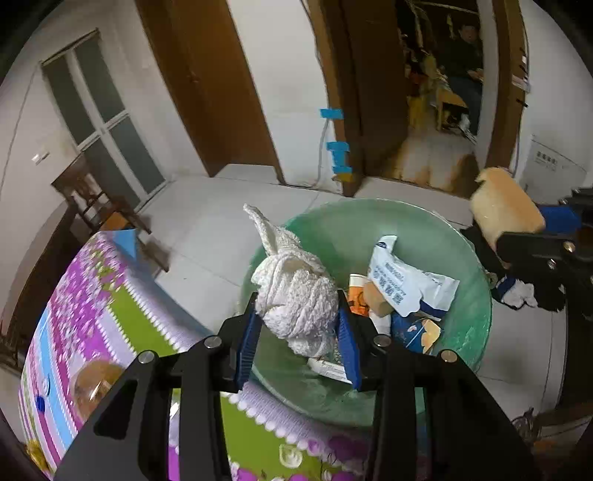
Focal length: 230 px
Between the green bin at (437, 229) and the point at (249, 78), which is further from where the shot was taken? The point at (249, 78)
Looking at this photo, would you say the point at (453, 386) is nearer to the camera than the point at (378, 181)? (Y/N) Y
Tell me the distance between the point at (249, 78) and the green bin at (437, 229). 127.6 cm
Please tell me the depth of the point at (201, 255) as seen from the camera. 131.9 cm
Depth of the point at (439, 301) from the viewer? 21.3 cm
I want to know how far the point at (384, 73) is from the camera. 111.8 cm
